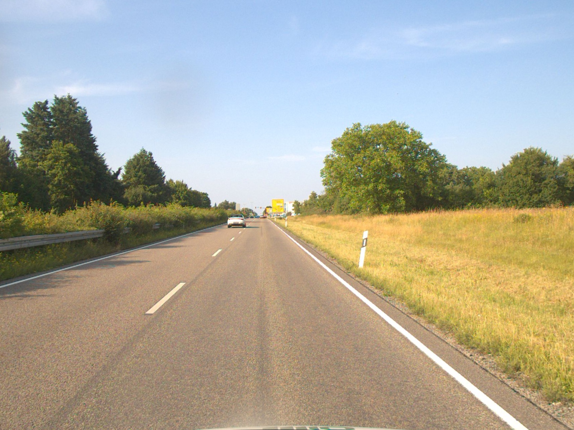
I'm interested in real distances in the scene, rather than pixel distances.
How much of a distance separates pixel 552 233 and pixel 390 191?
131ft

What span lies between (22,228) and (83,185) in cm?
6535

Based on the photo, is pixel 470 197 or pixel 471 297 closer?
pixel 471 297

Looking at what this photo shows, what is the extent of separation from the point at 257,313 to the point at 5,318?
3669 mm

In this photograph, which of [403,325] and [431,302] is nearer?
[403,325]

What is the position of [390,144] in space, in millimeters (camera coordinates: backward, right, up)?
(-58239, 10355, 6752)

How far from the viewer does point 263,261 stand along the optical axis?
18583 millimetres

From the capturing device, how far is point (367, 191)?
60377mm

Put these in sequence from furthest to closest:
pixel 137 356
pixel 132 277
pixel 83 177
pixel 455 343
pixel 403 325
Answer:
1. pixel 83 177
2. pixel 132 277
3. pixel 403 325
4. pixel 455 343
5. pixel 137 356

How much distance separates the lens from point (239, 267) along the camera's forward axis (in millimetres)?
16651

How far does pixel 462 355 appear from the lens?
20.7 ft

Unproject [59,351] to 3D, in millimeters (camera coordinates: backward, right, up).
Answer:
(-6341, -2502, -1432)

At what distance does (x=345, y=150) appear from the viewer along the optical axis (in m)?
59.8

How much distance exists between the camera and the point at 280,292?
1142 centimetres

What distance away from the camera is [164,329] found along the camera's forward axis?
749 centimetres

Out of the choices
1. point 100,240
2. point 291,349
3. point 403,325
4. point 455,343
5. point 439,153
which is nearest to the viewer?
point 291,349

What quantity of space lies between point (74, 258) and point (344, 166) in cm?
4311

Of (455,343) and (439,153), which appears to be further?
(439,153)

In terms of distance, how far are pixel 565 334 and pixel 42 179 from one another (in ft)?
223

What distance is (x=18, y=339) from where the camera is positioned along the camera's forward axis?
22.6ft

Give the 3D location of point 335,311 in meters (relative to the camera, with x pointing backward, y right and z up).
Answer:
(-9.10, 0.76, -1.45)

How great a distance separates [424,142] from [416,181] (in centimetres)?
517

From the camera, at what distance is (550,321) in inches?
319
